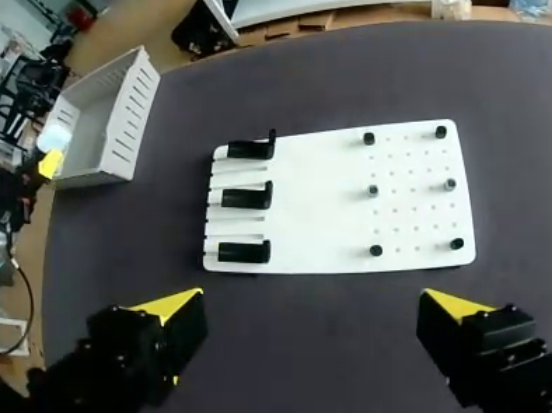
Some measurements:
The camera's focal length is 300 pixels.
Can the hand, opened 10 cm, get around the board @ (338,195)?
Answer: no
